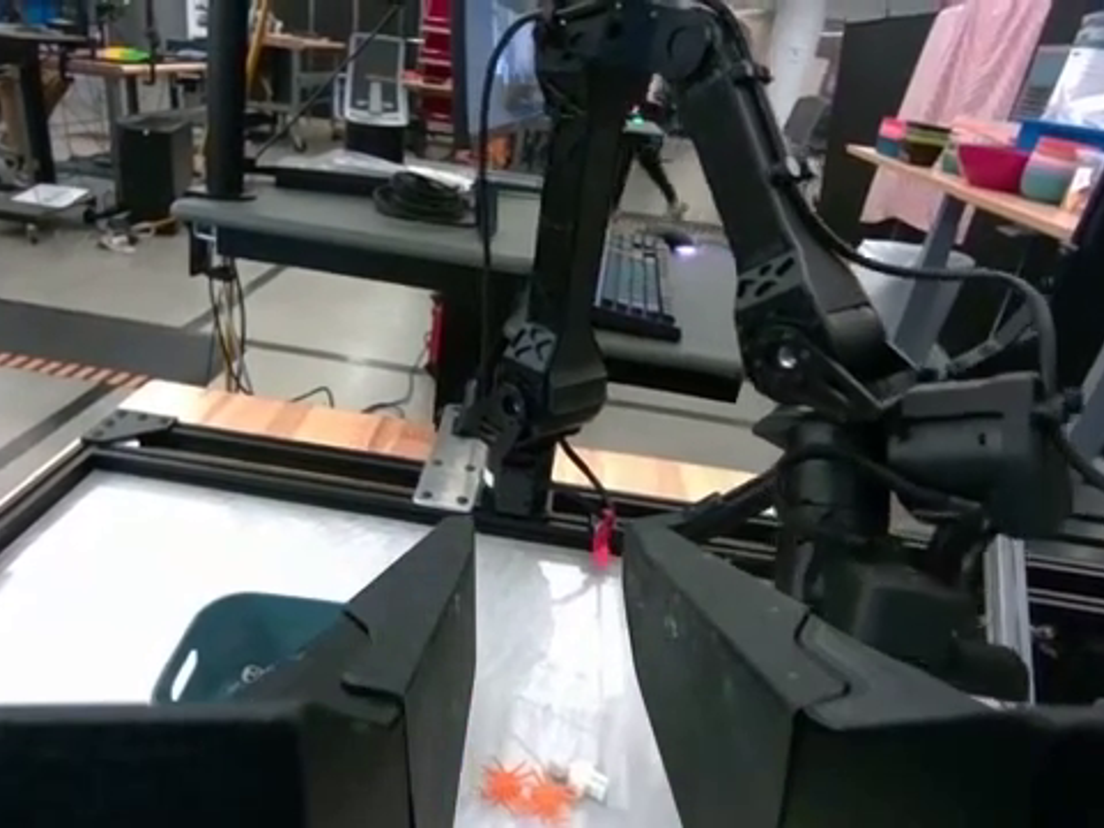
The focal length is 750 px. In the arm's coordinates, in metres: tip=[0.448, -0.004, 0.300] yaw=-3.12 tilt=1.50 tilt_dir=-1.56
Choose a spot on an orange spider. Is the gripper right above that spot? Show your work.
Orange spider: at (507, 780)
Spot straight below the gripper: below the picture
Error right in the picture ≈ 0.039 m
Error up in the picture ≈ 0.205 m
Picture right, in the arm's axes = (cos(yaw), sin(yaw)) = (cos(-3.12), sin(-3.12)) = (-1.000, -0.022)
Picture up, in the arm's axes = (-sin(yaw), cos(yaw)) = (0.022, -1.000)
Move = error right × picture right + error up × picture up = 0.039 × (-1.000, -0.022) + 0.205 × (0.022, -1.000) = (-0.034, -0.206) m
Goal = tip + move = (0.448, -0.004) + (-0.034, -0.206) = (0.414, -0.210) m
Distance to move = √((-0.034)² + (-0.206)²) = 0.209 m
Lined up (within 0.02 m)? 0.209 ≥ 0.02, so no
